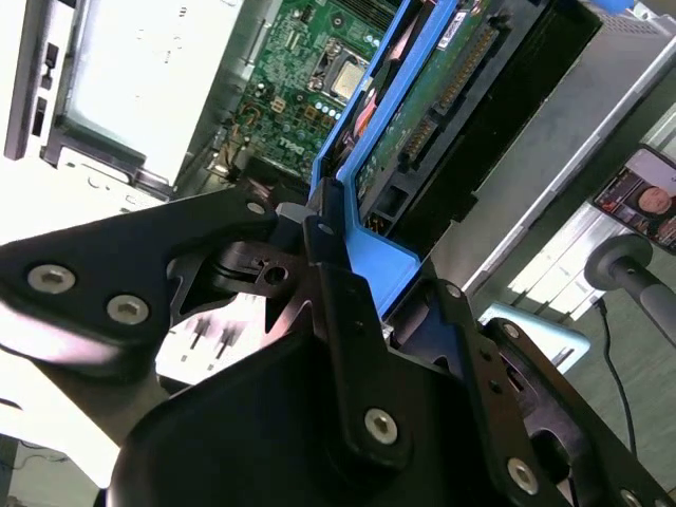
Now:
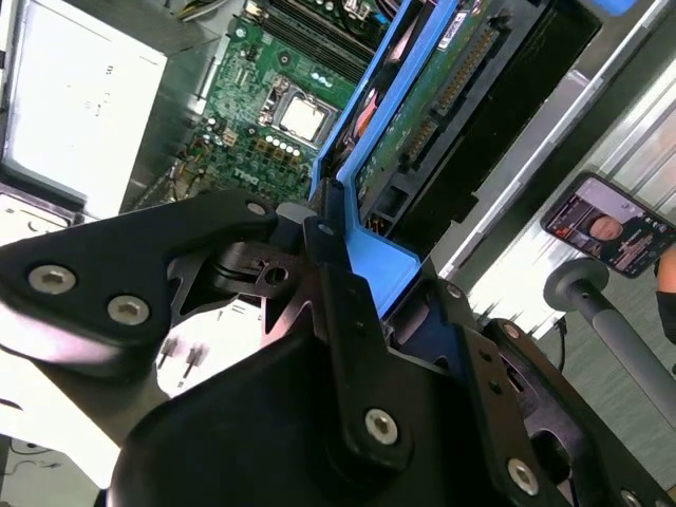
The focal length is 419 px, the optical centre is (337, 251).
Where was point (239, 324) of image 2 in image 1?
hidden
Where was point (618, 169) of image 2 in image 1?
[667, 143]
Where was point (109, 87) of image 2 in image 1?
[180, 31]
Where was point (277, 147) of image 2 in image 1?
[325, 114]
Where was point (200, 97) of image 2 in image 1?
[248, 62]
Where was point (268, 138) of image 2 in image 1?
[317, 105]
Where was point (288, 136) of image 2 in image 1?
[338, 103]
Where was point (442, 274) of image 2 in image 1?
[509, 235]
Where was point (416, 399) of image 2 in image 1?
on the gripper
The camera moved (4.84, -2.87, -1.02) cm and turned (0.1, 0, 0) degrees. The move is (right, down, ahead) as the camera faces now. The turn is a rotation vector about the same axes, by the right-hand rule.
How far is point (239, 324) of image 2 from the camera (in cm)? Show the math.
Match in image 1: hidden, so can't triangulate
Depth ≈ 55.7 cm
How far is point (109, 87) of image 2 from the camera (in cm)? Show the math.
Match in image 1: (180, 31)
Lens distortion: small
With the camera's turn undone = (180, 31) rotated by (-0.1, 0, 0) degrees = (180, 32)
Parallax in x = 180 − 109 = 71 px
Pixels from centre = 180 − 337 = -157 px
Depth = (focal length × move right − pixels from centre × move ahead) / parallax = (419 × 4.84 − (-157) × (-1.02)) / 71 = (2027.96 − 160.14) / 71 = 1867.82 / 71 = 26.3 cm
